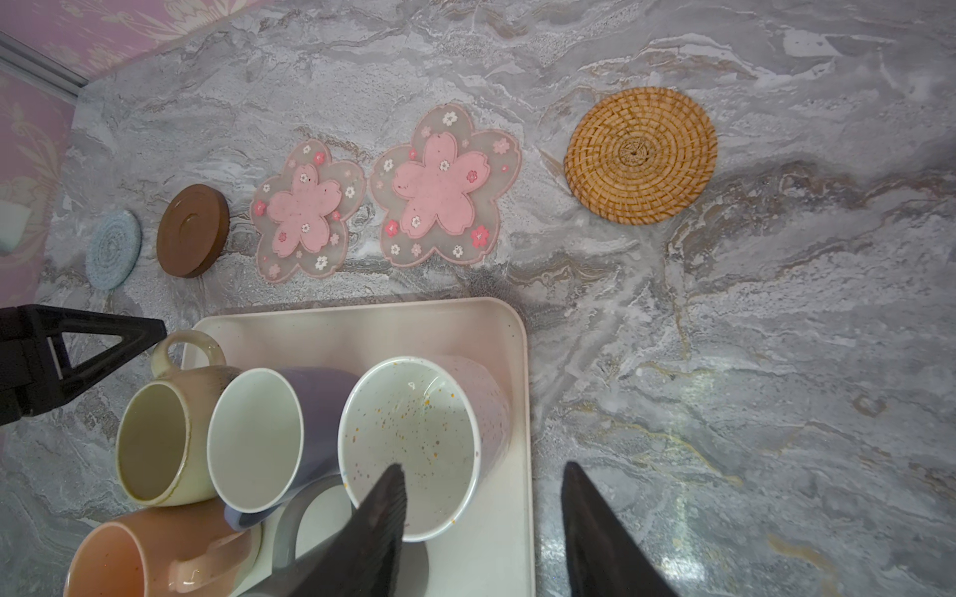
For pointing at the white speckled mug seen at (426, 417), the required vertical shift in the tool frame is down.
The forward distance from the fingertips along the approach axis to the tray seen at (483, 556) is 7.9 centimeters.
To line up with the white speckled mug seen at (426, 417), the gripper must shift left.
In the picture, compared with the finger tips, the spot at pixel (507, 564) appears lower.
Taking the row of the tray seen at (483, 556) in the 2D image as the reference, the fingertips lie above it.
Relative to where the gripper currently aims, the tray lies 0.4 centimeters to the right and 19.0 centimeters down.
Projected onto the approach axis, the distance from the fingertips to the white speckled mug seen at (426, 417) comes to 14.0 centimeters.
